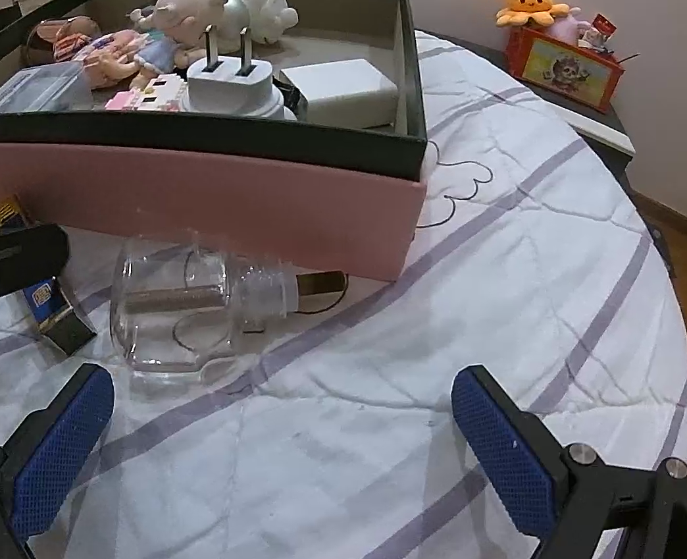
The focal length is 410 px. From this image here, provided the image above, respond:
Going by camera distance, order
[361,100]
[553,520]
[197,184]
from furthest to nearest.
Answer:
[361,100], [197,184], [553,520]

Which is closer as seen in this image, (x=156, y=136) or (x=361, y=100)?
(x=156, y=136)

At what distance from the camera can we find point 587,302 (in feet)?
0.482

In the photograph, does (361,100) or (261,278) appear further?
(361,100)

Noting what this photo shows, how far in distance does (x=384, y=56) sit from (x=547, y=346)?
218 millimetres

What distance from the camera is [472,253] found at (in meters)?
0.156

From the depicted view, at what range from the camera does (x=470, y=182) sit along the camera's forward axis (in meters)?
0.182

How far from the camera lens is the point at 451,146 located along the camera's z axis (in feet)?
0.645

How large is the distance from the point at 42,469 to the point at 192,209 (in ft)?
0.308

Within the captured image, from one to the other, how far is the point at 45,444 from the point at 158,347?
0.175 feet

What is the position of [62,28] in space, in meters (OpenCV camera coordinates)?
(-0.181, -0.168, 0.183)

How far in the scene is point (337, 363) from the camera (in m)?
0.125

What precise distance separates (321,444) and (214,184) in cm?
8.4

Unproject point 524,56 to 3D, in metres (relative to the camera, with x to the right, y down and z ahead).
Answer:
(0.516, -0.582, 0.901)

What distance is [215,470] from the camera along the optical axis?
0.101 metres

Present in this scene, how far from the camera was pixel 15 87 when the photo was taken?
15.4 centimetres

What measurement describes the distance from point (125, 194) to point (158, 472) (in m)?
0.094

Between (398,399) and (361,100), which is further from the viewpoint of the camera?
(361,100)

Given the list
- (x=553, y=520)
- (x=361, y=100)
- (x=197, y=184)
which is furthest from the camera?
(x=361, y=100)

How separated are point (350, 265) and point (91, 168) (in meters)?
0.097

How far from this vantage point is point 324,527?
0.095m

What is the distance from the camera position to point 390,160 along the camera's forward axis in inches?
4.20

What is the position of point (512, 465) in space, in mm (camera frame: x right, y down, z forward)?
(40, 42, 80)
